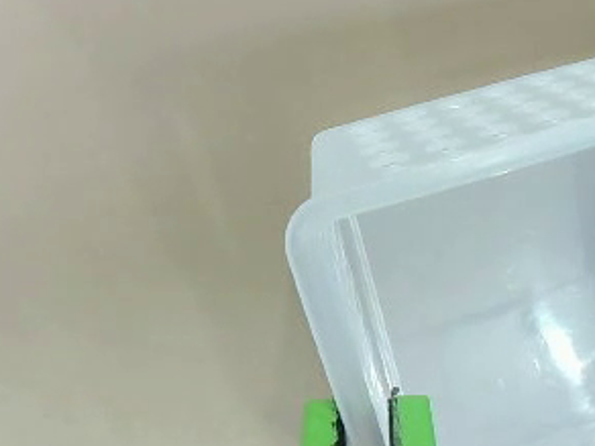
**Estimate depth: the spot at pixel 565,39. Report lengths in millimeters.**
About 214 millimeters

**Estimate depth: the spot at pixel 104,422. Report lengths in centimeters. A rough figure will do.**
About 28 centimeters

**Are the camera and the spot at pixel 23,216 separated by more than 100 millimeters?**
Yep

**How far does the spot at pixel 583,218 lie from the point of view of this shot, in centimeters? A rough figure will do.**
About 23 centimeters

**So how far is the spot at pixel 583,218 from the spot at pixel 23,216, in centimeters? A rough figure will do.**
About 19 centimeters

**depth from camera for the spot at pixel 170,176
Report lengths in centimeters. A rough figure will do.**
About 24 centimeters

